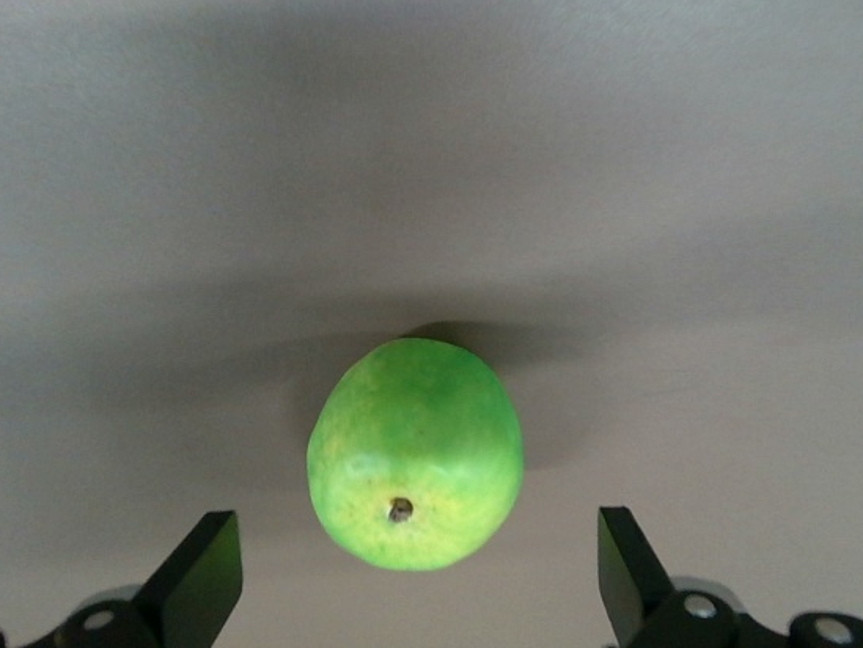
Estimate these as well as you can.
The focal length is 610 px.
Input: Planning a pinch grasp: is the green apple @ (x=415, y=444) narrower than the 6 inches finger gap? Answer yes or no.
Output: Yes.
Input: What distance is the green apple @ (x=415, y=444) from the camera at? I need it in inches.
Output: 7.9 inches.
